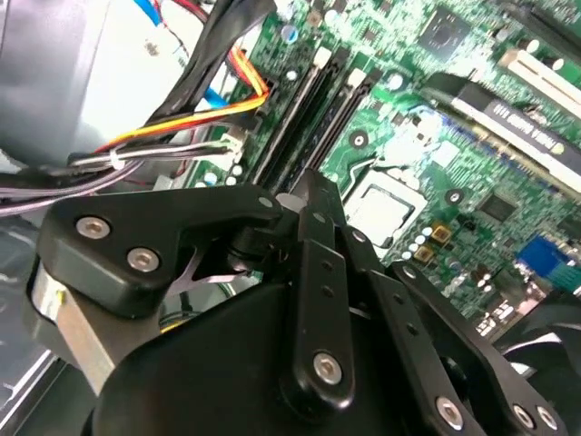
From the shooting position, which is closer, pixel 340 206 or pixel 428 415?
pixel 428 415

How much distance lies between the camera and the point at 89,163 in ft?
0.568

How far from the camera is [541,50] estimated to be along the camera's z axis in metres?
0.190

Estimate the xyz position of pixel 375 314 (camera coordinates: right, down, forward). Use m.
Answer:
(0.022, 0.026, 0.092)

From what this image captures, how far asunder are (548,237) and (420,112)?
0.437 feet

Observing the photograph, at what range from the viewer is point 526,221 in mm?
242

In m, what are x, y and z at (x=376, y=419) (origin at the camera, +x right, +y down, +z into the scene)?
(0.017, 0.039, 0.068)

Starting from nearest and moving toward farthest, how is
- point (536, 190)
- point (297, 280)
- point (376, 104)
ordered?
point (297, 280), point (376, 104), point (536, 190)

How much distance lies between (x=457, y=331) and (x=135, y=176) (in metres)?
0.228

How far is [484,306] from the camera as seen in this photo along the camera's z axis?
0.274 meters

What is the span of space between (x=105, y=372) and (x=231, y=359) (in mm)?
24

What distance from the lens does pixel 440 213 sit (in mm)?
242

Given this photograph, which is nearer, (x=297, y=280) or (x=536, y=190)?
(x=297, y=280)

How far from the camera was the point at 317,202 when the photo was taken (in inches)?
5.58

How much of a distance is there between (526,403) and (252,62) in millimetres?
196

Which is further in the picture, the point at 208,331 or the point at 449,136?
the point at 449,136

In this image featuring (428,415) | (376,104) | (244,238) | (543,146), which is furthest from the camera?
(376,104)

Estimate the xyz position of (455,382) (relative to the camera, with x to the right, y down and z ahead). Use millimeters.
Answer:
(44, 45, 95)

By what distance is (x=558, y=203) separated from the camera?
0.773 feet

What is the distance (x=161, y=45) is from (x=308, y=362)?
0.162m

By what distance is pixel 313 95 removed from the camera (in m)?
0.204

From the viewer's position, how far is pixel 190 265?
4.00 inches

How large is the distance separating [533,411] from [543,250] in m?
0.194
